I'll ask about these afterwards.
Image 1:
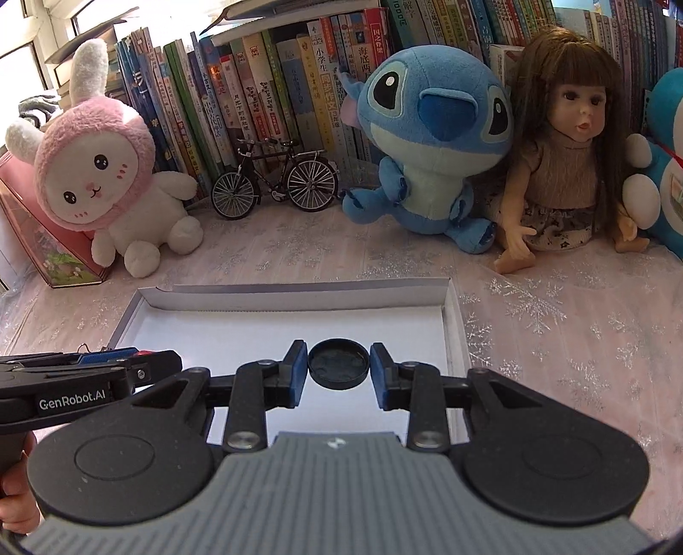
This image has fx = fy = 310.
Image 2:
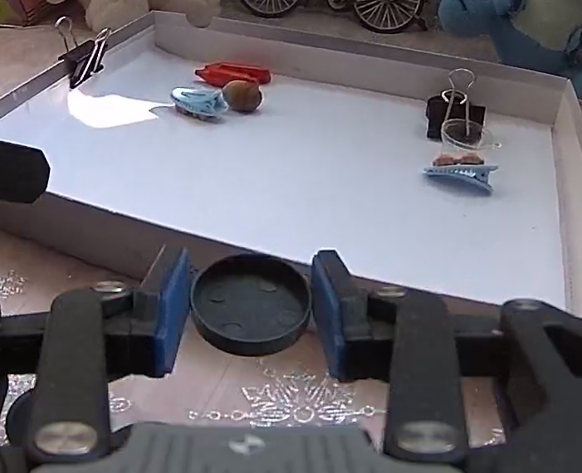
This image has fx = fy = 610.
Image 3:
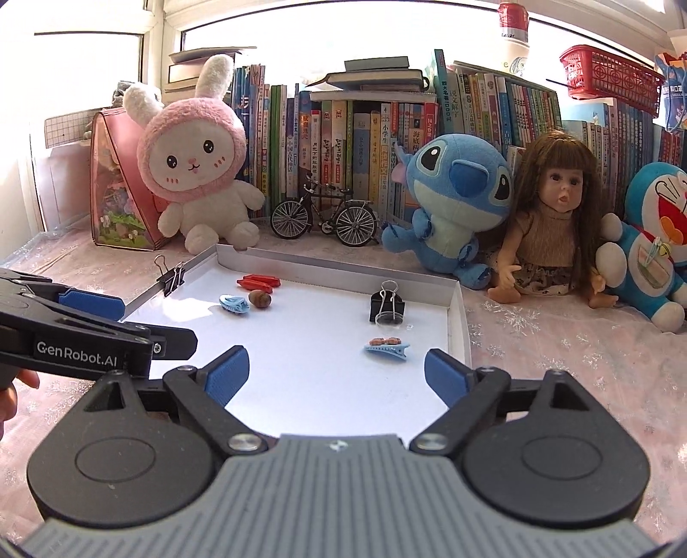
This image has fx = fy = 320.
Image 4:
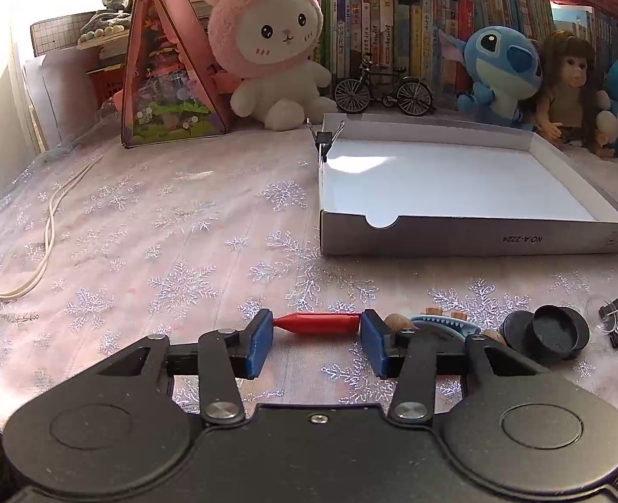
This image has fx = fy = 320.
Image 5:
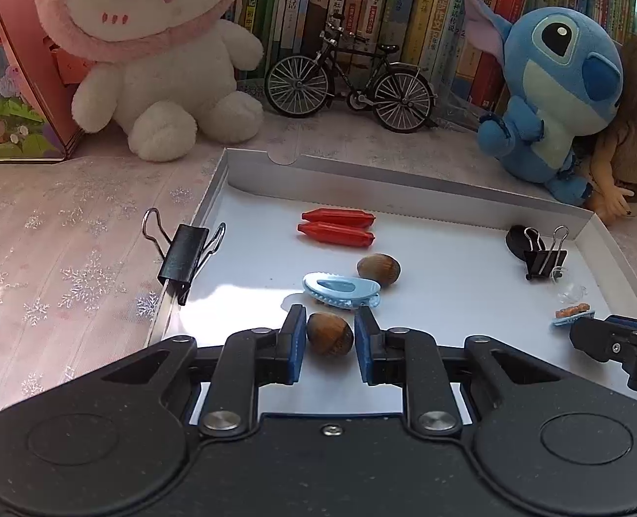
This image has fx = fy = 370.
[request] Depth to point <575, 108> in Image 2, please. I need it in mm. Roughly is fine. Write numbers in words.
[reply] three hundred thirty-one millimetres
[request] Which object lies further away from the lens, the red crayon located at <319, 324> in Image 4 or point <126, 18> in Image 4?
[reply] point <126, 18> in Image 4
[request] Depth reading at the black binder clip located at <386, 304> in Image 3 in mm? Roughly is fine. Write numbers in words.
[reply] three hundred eleven millimetres
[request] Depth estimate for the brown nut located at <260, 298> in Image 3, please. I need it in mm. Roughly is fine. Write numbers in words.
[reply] three hundred eighteen millimetres
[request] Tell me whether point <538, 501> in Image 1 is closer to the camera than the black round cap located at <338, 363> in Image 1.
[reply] yes
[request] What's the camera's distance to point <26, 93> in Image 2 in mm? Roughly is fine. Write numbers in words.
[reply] three hundred seventeen millimetres
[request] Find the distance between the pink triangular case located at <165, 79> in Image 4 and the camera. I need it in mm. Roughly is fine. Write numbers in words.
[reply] three hundred ninety-one millimetres
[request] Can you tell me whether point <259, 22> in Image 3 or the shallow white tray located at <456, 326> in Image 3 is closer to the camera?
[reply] the shallow white tray located at <456, 326> in Image 3
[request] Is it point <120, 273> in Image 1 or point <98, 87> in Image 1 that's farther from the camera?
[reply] point <120, 273> in Image 1
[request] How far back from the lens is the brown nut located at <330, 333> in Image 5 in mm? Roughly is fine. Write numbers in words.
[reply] one hundred fifty-nine millimetres
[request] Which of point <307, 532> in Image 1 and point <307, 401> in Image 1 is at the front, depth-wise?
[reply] point <307, 532> in Image 1
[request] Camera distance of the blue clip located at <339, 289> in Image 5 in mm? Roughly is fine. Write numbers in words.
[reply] one hundred eighty-four millimetres
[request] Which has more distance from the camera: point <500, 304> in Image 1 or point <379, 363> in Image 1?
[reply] point <500, 304> in Image 1
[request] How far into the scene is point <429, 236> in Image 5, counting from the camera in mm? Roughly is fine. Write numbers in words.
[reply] two hundred thirty-eight millimetres
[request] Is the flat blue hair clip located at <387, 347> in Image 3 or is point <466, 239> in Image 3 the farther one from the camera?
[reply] point <466, 239> in Image 3
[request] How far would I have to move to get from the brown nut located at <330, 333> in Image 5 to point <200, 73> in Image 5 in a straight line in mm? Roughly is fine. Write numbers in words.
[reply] two hundred twenty-five millimetres
